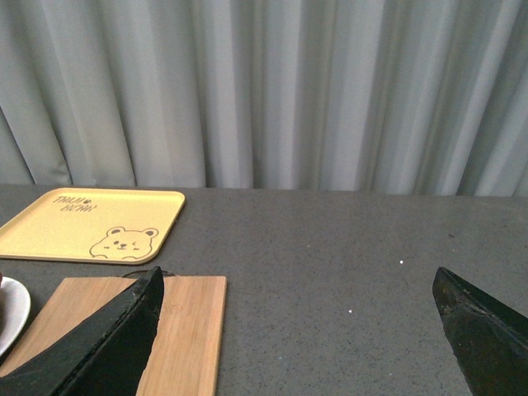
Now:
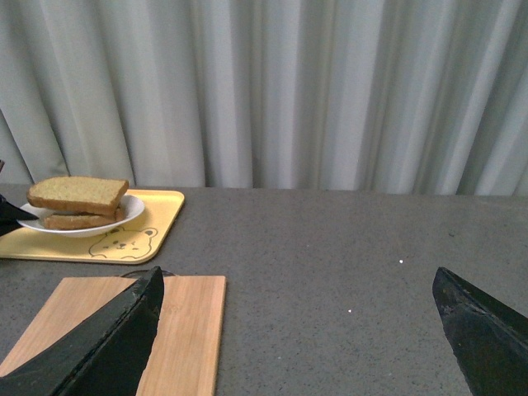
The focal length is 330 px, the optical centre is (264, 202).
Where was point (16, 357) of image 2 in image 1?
[17, 357]
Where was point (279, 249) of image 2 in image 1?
[279, 250]
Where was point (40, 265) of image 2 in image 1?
[40, 265]
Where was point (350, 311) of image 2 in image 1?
[350, 311]
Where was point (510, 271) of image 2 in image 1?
[510, 272]
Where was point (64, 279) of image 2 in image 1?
[65, 279]
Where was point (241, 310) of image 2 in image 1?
[241, 310]
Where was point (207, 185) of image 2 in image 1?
[207, 185]
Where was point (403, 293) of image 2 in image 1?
[404, 293]
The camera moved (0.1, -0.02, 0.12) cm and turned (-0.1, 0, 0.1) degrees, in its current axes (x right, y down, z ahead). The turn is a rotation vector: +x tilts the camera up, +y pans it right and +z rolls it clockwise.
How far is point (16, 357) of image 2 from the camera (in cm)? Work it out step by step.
Match in image 1: (17, 357)
Lens distortion: small
Corrected for the turn = (17, 357) rotated by (0.1, 0, -0.1) degrees = (17, 357)
Parallax in x = 17 - 16 = 1 px, too small to triangulate
Estimated depth ~ 37.4 cm
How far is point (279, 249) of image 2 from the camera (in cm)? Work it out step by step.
Match in image 1: (279, 250)
Lens distortion: small
Corrected for the turn = (279, 250) rotated by (0.1, 0, -0.1) degrees = (279, 249)
Parallax in x = 279 - 279 = 0 px, too small to triangulate
Estimated depth ~ 56.2 cm
